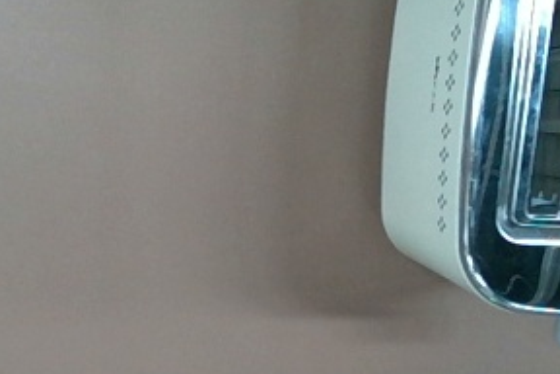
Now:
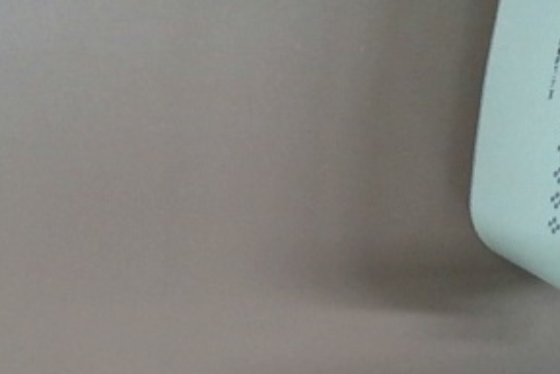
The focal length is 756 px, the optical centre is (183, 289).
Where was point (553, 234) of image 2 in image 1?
[441, 232]
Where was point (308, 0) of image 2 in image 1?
[221, 34]
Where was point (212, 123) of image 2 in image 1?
[140, 149]
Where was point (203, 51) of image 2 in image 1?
[127, 83]
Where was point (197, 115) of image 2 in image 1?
[125, 142]
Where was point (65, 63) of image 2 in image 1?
out of view
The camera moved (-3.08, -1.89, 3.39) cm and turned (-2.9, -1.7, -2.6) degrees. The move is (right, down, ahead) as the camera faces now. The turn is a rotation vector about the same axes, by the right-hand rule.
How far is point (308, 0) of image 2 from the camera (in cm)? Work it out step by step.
Same point in image 1: (221, 34)
Lens distortion: small
Without the rotation = (221, 34) rotated by (2.9, 1.7, 2.6) degrees = (257, -7)
Parallax in x = 257 − 308 = -51 px
Pixels from centre = 257 − 183 = 74 px
Depth = (focal length × move right − pixels from centre × move ahead) / parallax = (756 × (-3.08) − 74 × 3.39) / (-51) = (-2328.48 − 250.86) / (-51) = -2579.34 / (-51) = 50.6 cm
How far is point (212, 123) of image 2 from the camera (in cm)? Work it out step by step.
Same point in image 1: (140, 149)
Lens distortion: small
Without the rotation = (140, 149) rotated by (2.9, 1.7, 2.6) degrees = (169, 108)
Parallax in x = 169 − 212 = -43 px
Pixels from centre = 169 − 183 = -14 px
Depth = (focal length × move right − pixels from centre × move ahead) / parallax = (756 × (-3.08) − (-14) × 3.39) / (-43) = (-2328.48 − (-47.46)) / (-43) = -2281.02 / (-43) = 53.0 cm
